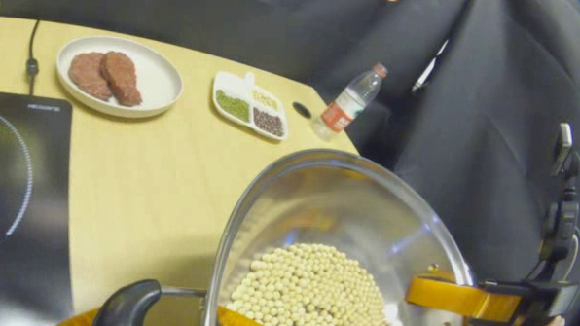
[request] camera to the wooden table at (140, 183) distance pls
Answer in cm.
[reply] I'd estimate 32.9cm.
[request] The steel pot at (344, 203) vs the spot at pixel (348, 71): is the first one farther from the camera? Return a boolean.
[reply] false
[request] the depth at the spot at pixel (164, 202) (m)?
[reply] Looks like 0.334m.
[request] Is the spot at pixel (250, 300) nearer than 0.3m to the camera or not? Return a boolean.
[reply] true
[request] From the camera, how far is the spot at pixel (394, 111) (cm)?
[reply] 107.0cm, roughly.
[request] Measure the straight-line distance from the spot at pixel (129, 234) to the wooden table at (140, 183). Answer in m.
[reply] About 0.077m.
